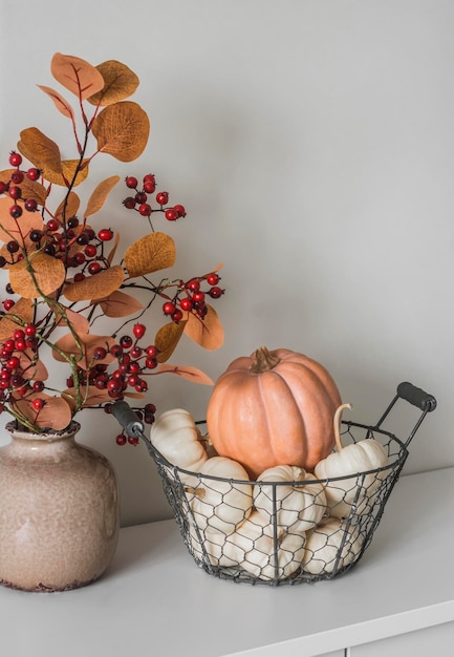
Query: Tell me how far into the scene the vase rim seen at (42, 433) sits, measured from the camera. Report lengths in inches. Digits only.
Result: 50.6
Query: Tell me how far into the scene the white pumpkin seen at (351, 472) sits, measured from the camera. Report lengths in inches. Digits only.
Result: 51.9
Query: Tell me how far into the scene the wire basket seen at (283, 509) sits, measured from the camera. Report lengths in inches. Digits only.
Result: 50.6
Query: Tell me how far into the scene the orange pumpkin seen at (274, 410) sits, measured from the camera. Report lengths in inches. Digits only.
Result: 52.2
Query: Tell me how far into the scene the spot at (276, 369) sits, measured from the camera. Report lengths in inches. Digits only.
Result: 53.4
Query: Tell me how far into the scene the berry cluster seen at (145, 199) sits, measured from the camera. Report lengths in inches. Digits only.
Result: 52.9
